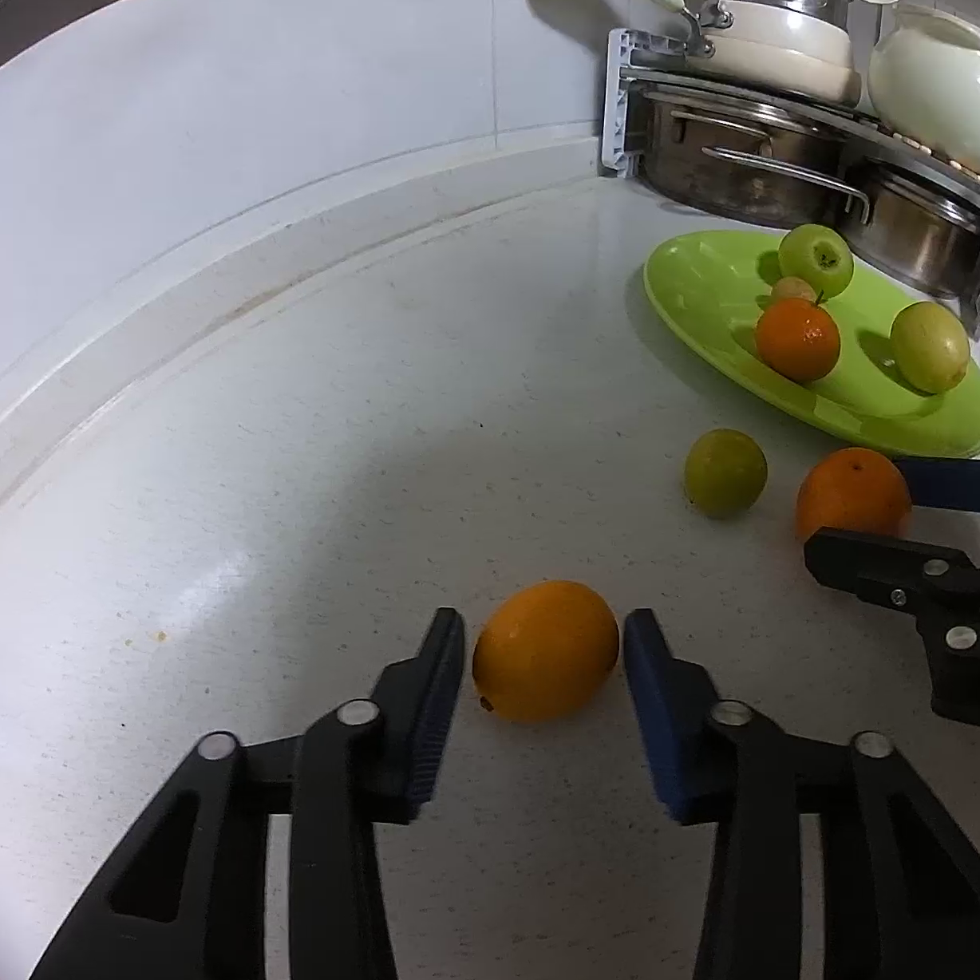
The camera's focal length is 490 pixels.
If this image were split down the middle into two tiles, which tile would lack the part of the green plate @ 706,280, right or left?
left
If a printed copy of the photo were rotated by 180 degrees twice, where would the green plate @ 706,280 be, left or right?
right
